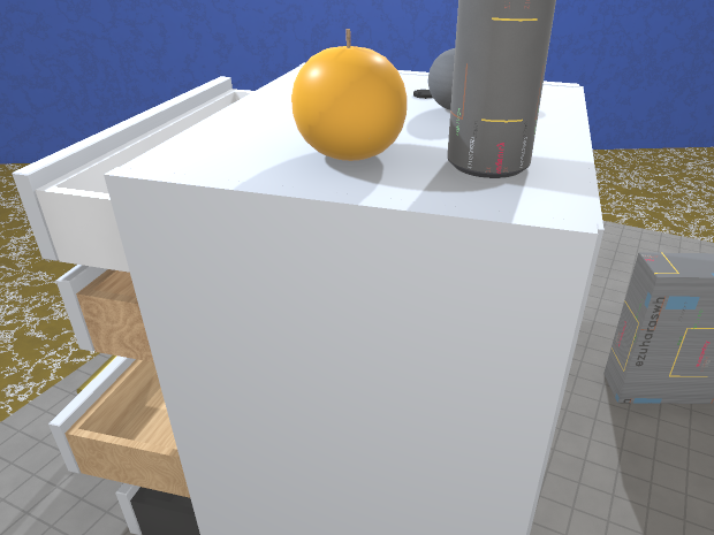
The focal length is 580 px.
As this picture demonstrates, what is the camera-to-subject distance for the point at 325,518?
18.57 inches

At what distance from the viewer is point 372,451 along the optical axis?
1.362ft

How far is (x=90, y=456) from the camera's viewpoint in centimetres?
56.0

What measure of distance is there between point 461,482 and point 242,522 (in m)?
0.215

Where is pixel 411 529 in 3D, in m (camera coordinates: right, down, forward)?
(0.044, 0.208, 0.448)

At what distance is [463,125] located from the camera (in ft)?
1.128

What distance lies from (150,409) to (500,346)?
1.494 feet

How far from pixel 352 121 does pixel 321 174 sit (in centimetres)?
3.9

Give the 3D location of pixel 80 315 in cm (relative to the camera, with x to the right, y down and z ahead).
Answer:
(-21.1, 3.8, 45.9)

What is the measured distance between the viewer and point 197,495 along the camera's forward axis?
1.657ft

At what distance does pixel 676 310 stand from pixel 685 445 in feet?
0.585

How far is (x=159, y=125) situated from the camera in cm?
53.4

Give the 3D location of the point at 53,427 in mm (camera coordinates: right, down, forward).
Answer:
(-278, 148, 548)

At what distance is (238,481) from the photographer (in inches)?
18.83

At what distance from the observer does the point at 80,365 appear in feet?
6.403

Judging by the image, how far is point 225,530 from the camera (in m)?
0.522
